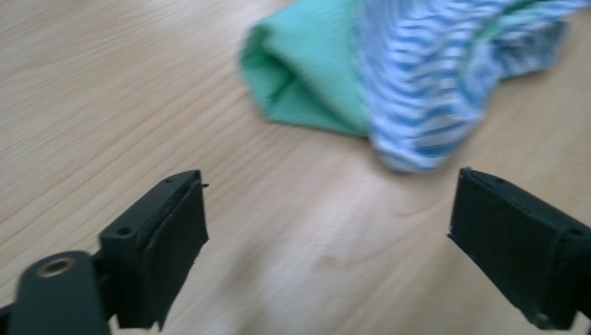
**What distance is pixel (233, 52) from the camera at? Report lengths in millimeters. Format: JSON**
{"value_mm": 190}

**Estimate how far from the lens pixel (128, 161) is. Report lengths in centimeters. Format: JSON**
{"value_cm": 15.4}

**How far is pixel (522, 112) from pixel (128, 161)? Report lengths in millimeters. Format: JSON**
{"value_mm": 201}

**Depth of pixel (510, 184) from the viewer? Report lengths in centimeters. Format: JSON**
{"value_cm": 8.0}

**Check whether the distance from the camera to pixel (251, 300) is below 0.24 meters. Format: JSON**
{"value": true}

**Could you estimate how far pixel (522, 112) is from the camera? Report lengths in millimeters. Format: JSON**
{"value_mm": 151}

